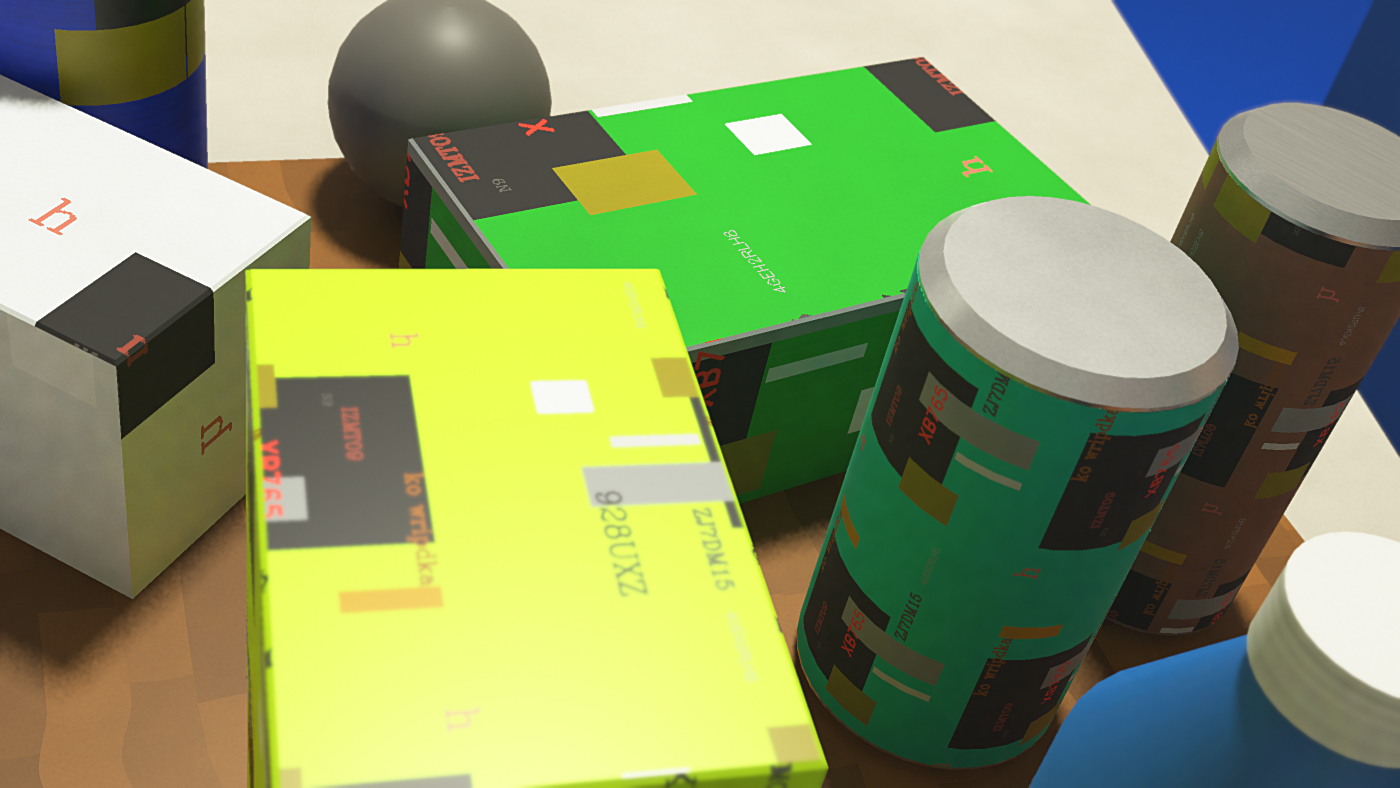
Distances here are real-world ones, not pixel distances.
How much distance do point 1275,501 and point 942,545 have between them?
0.107 m

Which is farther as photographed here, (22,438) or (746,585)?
(22,438)

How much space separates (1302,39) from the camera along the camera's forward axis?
2.776 metres

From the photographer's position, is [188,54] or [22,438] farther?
[188,54]

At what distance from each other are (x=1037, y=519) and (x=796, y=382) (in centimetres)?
10.3

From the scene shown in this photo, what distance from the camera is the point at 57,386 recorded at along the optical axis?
346mm

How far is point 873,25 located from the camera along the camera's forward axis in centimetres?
65.9

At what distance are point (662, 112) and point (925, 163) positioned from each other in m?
0.075

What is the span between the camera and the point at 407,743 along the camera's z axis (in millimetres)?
186

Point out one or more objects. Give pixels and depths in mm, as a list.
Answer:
- can (1303, 341): 361 mm

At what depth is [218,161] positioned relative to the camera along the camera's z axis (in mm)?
514

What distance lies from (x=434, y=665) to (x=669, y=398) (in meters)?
0.060

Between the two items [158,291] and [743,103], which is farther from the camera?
[743,103]

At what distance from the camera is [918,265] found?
1.084 ft

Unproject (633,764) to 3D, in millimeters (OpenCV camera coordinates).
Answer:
(-8, 42, 189)

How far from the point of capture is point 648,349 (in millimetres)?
245

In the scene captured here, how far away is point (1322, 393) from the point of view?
372mm

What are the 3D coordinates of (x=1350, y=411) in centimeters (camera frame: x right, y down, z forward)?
(20.6, 0.6, 52.2)
